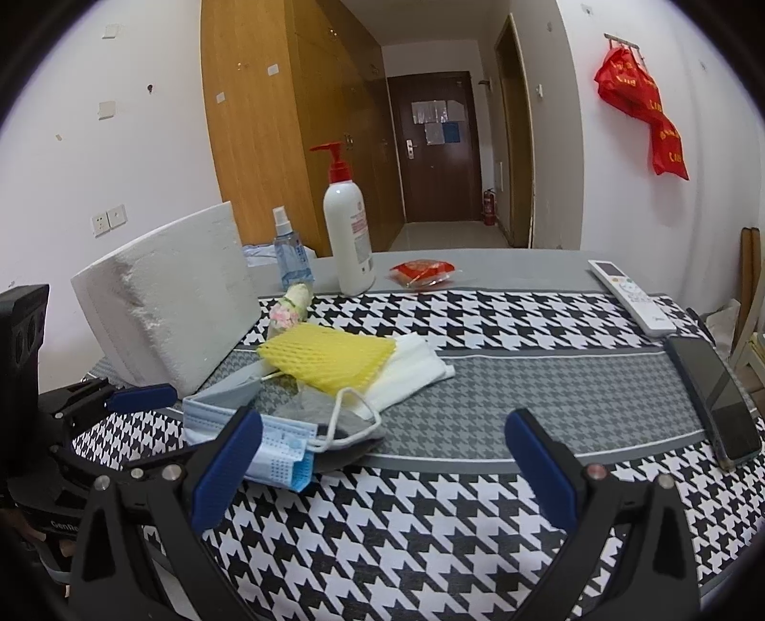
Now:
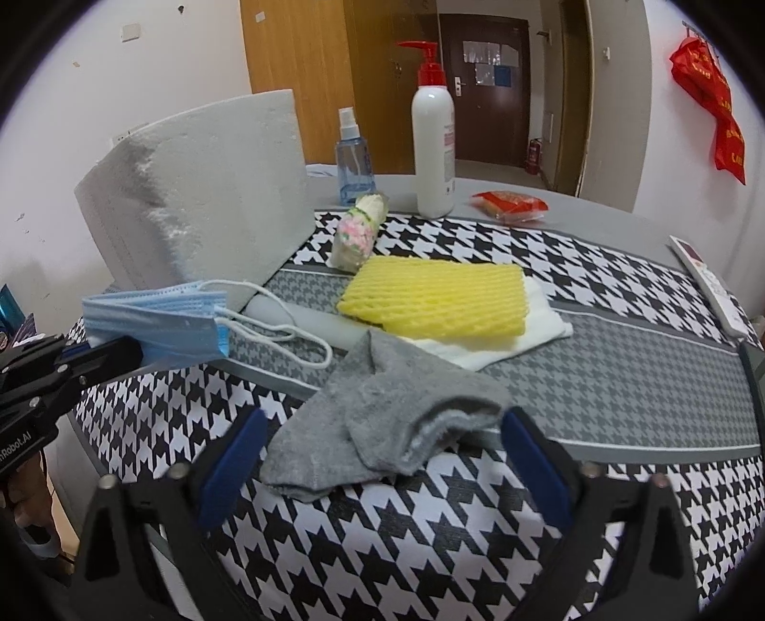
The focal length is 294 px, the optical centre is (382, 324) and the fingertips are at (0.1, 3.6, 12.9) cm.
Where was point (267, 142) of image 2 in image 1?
[217, 249]
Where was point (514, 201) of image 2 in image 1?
[422, 268]
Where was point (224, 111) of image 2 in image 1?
[183, 228]
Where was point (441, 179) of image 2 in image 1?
[355, 262]
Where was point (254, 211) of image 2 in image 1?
[209, 306]
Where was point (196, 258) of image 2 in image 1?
[168, 343]
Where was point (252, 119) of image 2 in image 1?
[205, 231]
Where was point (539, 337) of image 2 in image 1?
[421, 382]
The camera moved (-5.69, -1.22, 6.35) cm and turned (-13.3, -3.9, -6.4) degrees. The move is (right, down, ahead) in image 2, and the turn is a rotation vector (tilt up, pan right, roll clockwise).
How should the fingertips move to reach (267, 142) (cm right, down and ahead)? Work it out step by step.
Match in image 1: (217, 249)
Lens distortion: too large to triangulate
Depth by eye ≈ 19.3 cm
Right of the camera ≈ -9.4 cm
Down from the camera ≈ -15.0 cm
From the fingertips = (right, down, depth) - fingertips = (-9.4, -15.0, 19.3) - (0.1, 3.6, 12.9) = (-9.5, -18.6, 6.4) cm
Between the fingers? no
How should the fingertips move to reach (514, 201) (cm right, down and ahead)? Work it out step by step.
Match in image 1: (422, 268)
Lens distortion: too large to triangulate
Depth by eye ≈ 27.5 cm
Right of the camera ≈ 14.3 cm
Down from the camera ≈ -13.4 cm
From the fingertips = (right, down, depth) - fingertips = (14.3, -13.4, 27.5) - (0.1, 3.6, 12.9) = (14.2, -17.0, 14.6) cm
Between the fingers? no
